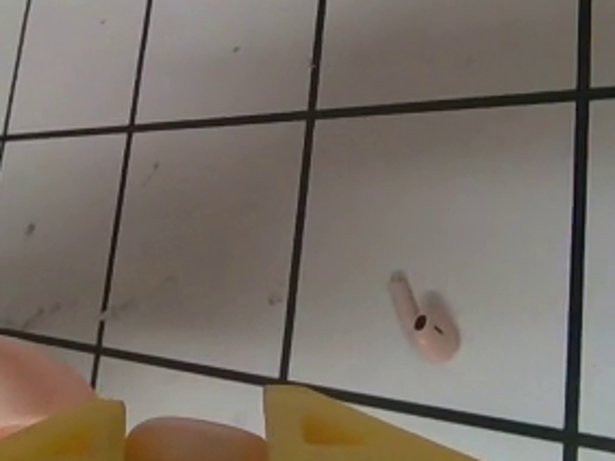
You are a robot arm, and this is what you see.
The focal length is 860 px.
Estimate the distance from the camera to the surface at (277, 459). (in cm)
Roughly 7.7 centimetres.

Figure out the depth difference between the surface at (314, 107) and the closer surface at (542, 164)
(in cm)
Roughly 5.2 centimetres.

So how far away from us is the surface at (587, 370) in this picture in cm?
Roughly 26.1 centimetres.

